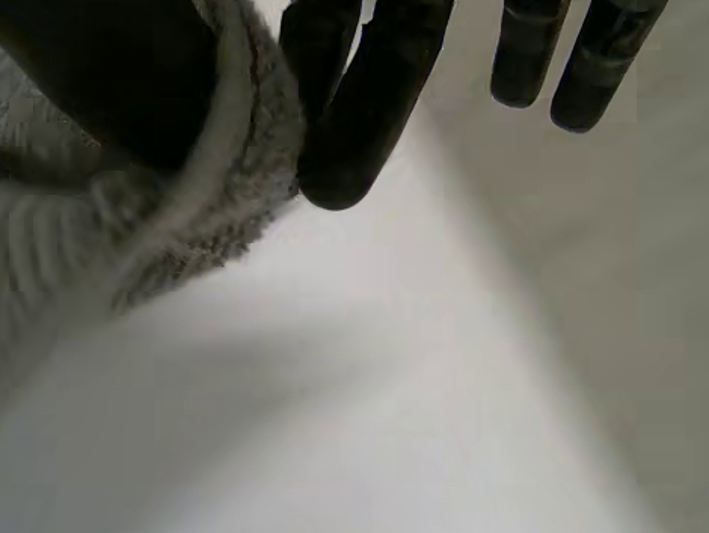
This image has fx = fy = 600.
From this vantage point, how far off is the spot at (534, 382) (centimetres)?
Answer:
48.9
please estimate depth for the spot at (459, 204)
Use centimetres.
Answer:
56.2
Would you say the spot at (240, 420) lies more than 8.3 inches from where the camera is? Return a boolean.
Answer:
true
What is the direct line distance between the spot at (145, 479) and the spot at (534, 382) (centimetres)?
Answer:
34.0
